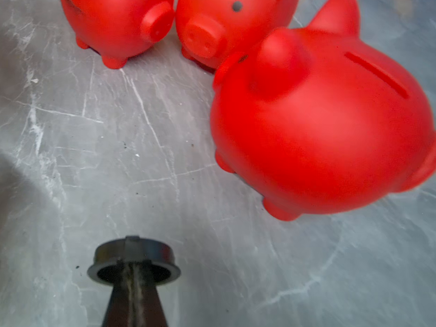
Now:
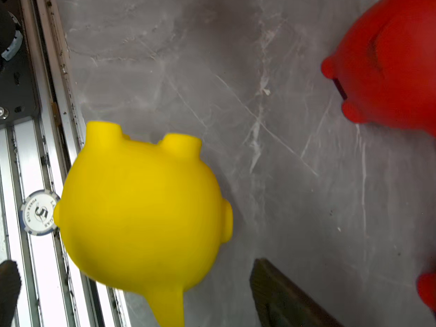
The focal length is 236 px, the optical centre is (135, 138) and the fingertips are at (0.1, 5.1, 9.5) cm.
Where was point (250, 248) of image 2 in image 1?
[57, 228]
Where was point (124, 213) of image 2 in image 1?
out of view
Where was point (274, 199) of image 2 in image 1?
[68, 165]
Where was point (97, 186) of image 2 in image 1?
out of view
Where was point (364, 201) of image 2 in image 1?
[149, 120]
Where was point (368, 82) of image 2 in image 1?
[85, 25]
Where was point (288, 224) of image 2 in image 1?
[89, 180]
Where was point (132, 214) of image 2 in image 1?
out of view
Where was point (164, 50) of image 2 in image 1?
out of view
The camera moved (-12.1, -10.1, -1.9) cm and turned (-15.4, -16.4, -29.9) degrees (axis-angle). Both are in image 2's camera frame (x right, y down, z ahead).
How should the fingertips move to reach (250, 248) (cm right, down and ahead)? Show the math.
Same point in image 1: (57, 228)
Lens distortion: small
With the camera's turn undone = (57, 228) rotated by (15.4, 16.4, 29.9) degrees = (111, 131)
Shift in x = 111 − 250 = -139 px
Pixels from centre = 111 − 135 = -24 px
Depth = (focal length × move right − pixels from centre × move ahead) / shift = (236 × (-12.1) − (-24) × (-1.9)) / (-139) = (-2855.6 − 45.6) / (-139) = -2901.2 / (-139) = 20.9 cm
Right of the camera ≈ 10.2 cm
Down from the camera ≈ 9.0 cm
Offset = (right, down, depth) − fingertips = (10.2, 9.0, 20.9) − (0.1, 5.1, 9.5) = (10.1, 3.9, 11.4) cm
Between the fingers? no
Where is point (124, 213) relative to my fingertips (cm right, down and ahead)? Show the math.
Same point in image 1: out of view, so can't triangulate
Depth ≈ 12.7 cm
Right of the camera ≈ -0.6 cm
Down from the camera ≈ 3.7 cm
Offset = (right, down, depth) − fingertips = (-0.6, 3.7, 12.7) − (0.1, 5.1, 9.5) = (-0.7, -1.4, 3.2) cm
Between the fingers? no
